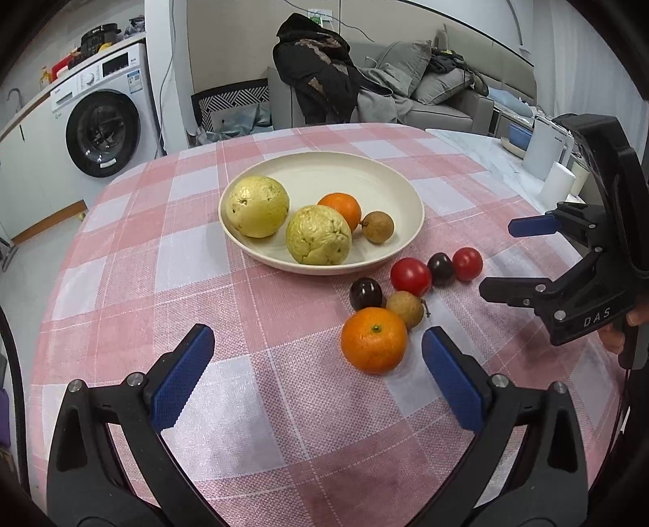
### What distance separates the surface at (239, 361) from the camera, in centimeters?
16.9 cm.

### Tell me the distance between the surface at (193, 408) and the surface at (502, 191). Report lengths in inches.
21.2 in.

